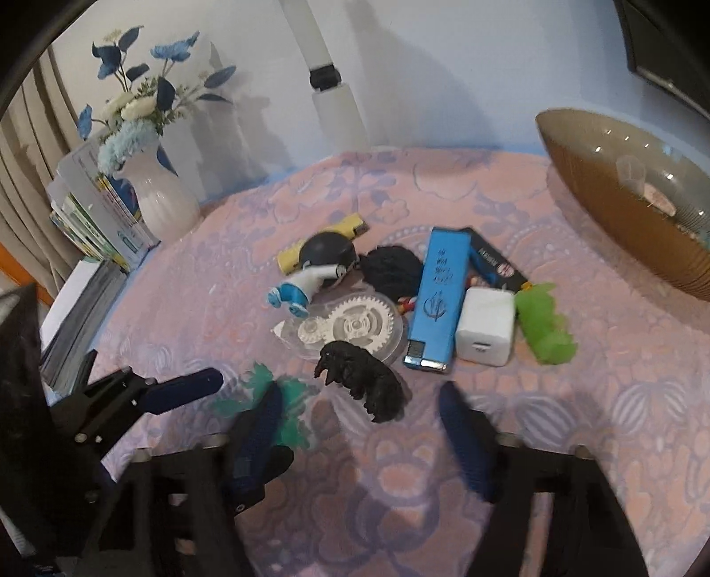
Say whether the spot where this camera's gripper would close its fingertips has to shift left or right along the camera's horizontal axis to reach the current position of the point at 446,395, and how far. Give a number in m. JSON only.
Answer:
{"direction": "right", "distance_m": 0.036}

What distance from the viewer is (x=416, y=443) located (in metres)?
0.116

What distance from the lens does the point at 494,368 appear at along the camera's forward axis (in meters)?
0.126

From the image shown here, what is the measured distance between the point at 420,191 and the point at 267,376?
20.5 centimetres

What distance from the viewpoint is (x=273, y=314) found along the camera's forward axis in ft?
0.641

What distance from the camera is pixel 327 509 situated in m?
0.106

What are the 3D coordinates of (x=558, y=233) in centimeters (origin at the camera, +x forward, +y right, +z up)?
(16.1, 15.4, 6.1)

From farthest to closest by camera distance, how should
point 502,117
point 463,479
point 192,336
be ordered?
point 502,117 > point 192,336 > point 463,479

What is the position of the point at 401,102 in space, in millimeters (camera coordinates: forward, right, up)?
(284, 58, 283)

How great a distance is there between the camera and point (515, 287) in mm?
139

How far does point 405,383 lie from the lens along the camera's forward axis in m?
0.137

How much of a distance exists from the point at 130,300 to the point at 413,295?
404 mm

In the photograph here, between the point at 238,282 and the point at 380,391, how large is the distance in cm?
18.0

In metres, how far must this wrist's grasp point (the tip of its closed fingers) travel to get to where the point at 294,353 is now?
0.056

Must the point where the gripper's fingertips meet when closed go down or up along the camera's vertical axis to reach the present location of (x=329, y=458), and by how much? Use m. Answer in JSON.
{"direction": "down", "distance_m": 0.036}

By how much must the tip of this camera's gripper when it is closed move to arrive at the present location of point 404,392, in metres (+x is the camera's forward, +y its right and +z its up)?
(0.005, 0.023, -0.004)

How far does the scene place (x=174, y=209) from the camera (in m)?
0.310

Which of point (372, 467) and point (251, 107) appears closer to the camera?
point (372, 467)

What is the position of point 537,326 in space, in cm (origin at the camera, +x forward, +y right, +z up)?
(10.9, 8.5, -0.6)

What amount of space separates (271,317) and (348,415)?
0.097 meters

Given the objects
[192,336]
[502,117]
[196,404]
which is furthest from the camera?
[502,117]

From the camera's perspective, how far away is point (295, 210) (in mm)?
264

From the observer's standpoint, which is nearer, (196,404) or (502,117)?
(196,404)

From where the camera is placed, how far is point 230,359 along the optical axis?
181mm

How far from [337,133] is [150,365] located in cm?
32.0

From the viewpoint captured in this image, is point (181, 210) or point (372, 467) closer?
point (372, 467)

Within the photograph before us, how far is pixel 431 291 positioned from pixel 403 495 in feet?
0.337
